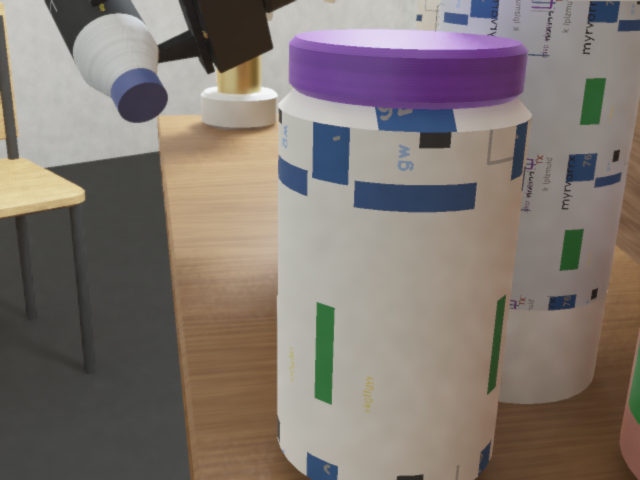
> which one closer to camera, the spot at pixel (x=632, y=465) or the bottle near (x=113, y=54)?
the spot at pixel (x=632, y=465)
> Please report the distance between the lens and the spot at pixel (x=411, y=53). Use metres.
roughly 0.19 m
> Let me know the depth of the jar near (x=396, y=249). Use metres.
roughly 0.20 m
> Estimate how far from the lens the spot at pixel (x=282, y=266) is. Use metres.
roughly 0.23 m
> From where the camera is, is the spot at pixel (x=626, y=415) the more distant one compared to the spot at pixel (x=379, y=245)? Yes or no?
yes
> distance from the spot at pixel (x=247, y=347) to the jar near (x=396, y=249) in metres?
roughly 0.15 m
